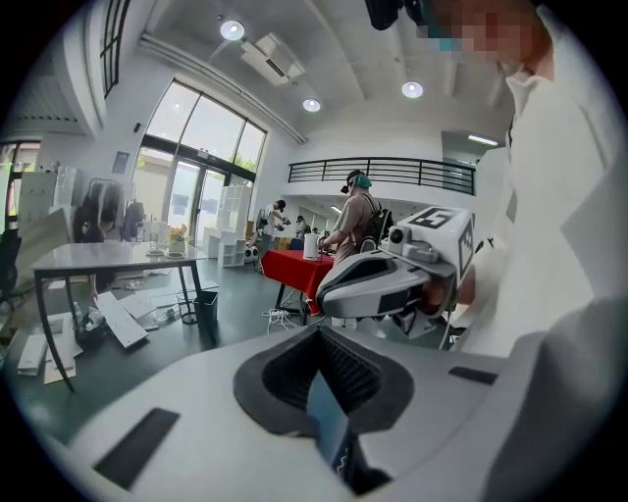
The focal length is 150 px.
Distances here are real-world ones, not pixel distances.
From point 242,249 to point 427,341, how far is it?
3.800m

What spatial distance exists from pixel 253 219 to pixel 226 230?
5.565 ft

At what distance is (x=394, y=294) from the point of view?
0.356 ft

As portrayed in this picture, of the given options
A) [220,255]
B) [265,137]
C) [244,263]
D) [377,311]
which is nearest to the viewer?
[377,311]

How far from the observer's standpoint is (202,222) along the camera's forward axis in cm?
352.7

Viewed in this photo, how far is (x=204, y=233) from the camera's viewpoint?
10.736ft

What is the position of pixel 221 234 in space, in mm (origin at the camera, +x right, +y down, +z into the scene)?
(-2102, -362, 2908)

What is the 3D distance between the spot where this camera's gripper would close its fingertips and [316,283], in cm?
117.2

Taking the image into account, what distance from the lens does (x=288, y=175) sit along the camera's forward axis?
5.410m

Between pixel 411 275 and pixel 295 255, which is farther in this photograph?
pixel 295 255

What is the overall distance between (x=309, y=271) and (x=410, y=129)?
5.241 metres

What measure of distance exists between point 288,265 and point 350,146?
15.459 feet

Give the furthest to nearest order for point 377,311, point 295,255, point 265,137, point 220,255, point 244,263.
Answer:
point 265,137
point 244,263
point 220,255
point 295,255
point 377,311

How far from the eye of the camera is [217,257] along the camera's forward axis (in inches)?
132.12

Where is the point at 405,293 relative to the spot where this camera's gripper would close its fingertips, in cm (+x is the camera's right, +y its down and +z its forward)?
(6.5, -1.8, 0.0)

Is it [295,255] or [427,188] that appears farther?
[427,188]

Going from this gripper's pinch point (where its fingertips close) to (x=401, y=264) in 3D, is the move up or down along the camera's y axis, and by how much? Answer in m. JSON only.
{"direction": "up", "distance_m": 0.040}

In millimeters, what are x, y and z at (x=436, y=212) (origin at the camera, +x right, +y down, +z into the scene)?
(154, -51, 159)

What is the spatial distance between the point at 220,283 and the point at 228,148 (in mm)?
4010

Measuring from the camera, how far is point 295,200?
6.035 m

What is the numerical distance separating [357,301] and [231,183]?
5.153m

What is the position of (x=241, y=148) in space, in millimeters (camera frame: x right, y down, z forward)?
(-2404, -3280, 3871)

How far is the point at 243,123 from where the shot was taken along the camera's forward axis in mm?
3600

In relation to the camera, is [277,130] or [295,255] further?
[277,130]

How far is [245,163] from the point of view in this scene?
4139 mm

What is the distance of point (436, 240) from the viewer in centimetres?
13.1

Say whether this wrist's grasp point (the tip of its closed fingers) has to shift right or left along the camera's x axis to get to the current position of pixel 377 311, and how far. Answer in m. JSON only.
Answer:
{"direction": "right", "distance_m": 0.039}
